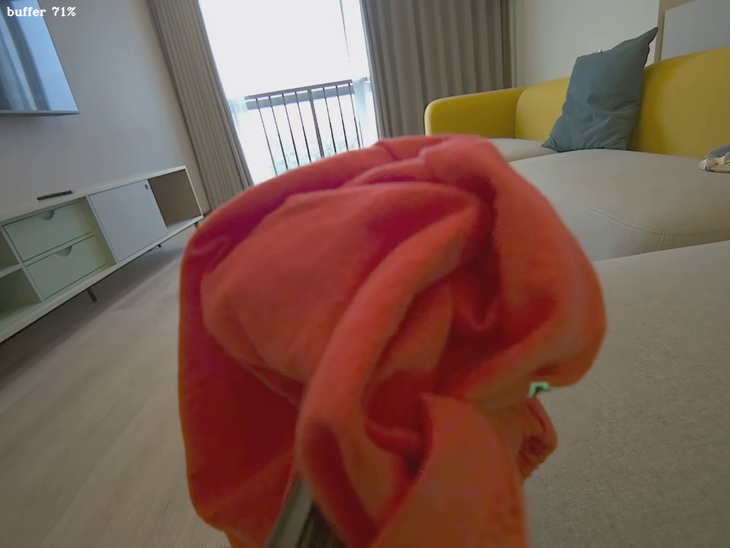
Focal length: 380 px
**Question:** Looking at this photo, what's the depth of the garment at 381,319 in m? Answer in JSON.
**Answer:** {"result_m": 0.07}

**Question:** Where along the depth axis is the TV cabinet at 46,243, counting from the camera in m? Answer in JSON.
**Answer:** {"result_m": 1.41}

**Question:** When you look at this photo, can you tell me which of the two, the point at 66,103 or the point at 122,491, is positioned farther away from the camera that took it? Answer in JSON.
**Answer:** {"result": "point at 66,103"}

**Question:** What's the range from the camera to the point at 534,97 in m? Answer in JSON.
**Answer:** {"result_m": 2.13}

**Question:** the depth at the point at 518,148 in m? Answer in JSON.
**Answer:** {"result_m": 1.70}

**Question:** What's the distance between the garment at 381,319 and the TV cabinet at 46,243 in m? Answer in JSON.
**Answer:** {"result_m": 1.76}

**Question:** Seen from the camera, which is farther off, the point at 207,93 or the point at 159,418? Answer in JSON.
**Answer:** {"result": "point at 207,93"}

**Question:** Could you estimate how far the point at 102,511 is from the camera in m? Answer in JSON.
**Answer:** {"result_m": 0.73}

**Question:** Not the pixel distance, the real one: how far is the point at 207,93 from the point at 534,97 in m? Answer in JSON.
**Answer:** {"result_m": 2.50}

